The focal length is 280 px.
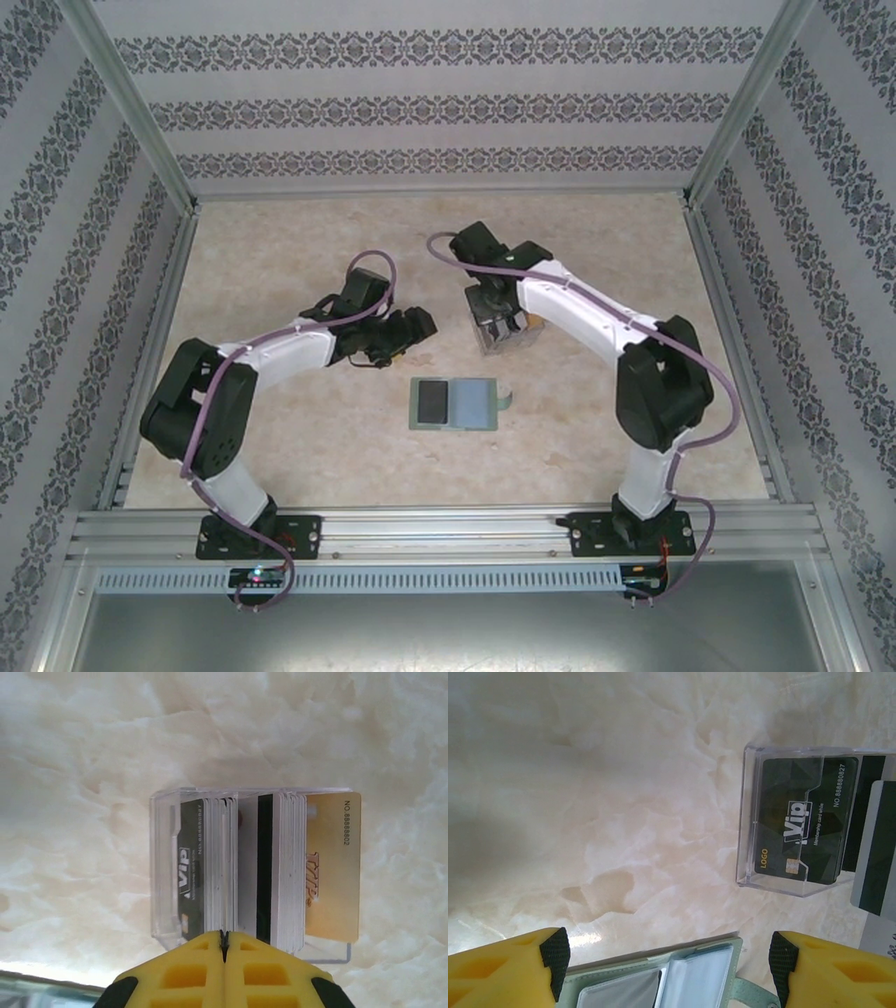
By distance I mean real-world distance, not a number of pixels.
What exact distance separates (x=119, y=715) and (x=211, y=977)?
0.621 ft

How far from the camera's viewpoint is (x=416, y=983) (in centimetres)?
24.6

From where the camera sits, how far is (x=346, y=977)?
23.3cm

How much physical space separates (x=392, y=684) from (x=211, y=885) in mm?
233

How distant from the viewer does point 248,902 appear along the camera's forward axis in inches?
6.05

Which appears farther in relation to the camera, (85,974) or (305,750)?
(305,750)

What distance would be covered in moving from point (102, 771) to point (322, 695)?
17.9 centimetres

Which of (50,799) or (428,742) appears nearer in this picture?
(50,799)

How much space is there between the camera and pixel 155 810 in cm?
19.9

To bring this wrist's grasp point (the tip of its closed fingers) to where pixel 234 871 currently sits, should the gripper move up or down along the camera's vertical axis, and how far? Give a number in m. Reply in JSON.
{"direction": "up", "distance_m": 0.020}

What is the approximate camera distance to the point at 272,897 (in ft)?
0.485

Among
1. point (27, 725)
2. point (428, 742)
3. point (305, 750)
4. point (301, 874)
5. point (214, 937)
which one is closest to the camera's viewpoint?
point (214, 937)

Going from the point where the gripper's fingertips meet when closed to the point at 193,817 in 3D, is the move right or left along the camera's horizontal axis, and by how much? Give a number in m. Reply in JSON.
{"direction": "left", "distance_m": 0.018}

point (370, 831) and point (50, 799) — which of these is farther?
point (370, 831)

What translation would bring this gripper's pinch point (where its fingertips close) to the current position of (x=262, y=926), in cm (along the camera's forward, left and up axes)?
(5.8, -2.0, -1.0)

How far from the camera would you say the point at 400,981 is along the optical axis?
243mm

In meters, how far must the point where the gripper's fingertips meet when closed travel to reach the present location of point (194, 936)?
0.069

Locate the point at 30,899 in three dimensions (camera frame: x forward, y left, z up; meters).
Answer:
(0.185, 0.132, -0.038)

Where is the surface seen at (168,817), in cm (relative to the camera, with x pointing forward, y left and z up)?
(20.0, 4.1, 1.8)

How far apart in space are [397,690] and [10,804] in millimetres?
312

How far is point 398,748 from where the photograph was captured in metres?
0.234

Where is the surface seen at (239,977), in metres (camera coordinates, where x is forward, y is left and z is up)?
(0.064, -0.004, -0.031)

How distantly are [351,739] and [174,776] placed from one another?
0.486 ft

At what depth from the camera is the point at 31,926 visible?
186 millimetres

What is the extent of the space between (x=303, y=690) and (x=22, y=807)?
22.3 centimetres

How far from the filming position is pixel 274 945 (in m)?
0.148

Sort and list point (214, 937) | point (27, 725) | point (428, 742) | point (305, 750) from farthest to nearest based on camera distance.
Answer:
point (428, 742) → point (305, 750) → point (27, 725) → point (214, 937)
